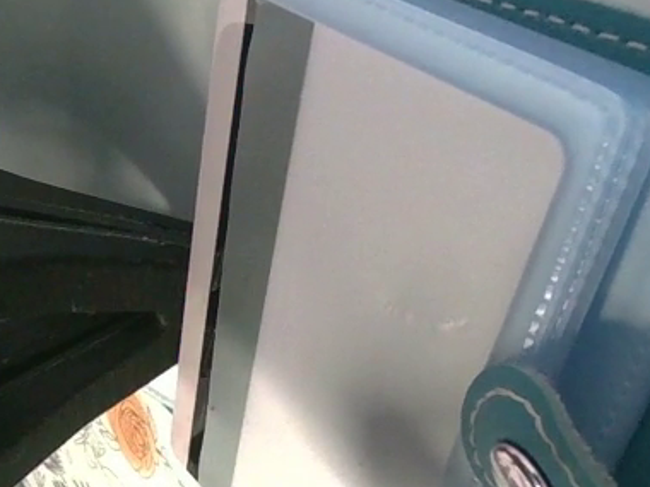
In this image, the spot at [327, 134] is behind the spot at [635, 111] by roughly 0.026 m.
Along the camera's viewing axis, the spot at [344, 253] is 0.092 m out.
Of the spot at [353, 123] and the spot at [568, 486], the lower depth value goes to the spot at [568, 486].
